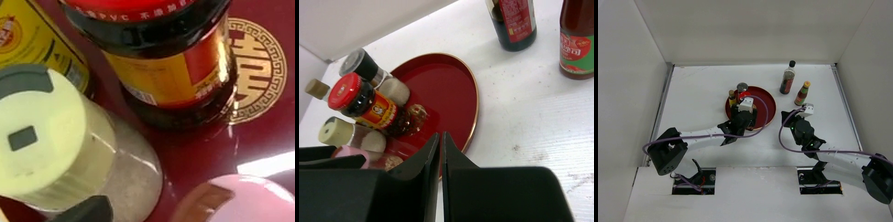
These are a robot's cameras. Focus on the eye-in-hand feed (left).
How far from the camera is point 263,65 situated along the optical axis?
25.7 cm

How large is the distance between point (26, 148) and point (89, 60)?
138 mm

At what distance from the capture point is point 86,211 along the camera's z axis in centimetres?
13.2

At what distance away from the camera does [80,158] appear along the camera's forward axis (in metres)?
0.149

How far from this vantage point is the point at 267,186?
0.129 metres

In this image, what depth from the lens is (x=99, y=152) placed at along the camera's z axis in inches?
6.31

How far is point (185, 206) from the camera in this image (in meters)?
0.132

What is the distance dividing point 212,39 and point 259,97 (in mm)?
96

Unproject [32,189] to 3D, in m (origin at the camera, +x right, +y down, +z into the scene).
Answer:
(-0.037, 0.026, 0.145)

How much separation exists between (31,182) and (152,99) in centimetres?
7.8

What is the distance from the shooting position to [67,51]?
0.233 m

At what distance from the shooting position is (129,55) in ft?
0.520

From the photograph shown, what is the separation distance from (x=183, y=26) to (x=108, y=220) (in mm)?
72

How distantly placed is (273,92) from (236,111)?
0.083 feet

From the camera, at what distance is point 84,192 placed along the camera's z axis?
165 millimetres

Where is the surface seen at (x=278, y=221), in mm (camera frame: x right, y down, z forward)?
(40, 33, 124)

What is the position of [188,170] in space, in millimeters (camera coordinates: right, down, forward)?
(24, 34, 244)

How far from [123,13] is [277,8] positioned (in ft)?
0.546
